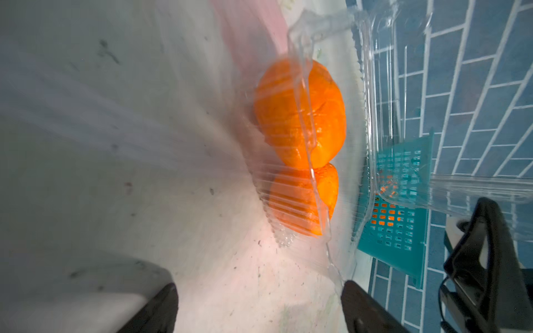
### Report fingertip-to-teal basket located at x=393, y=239 range. Use cm.
31.9

### How far do the fingertips need to slide left or right to match up with the orange located at x=330, y=112 (cm)? Count right as positive.
3.8

### In the wrist cam, what up/down offset separates the end effector's pointing axis from the orange located at x=330, y=112 (cm)? Count down as positive.
-7.2

### Approach-axis distance from fingertips to the orange located at x=330, y=112, please. Use cm.
4.4

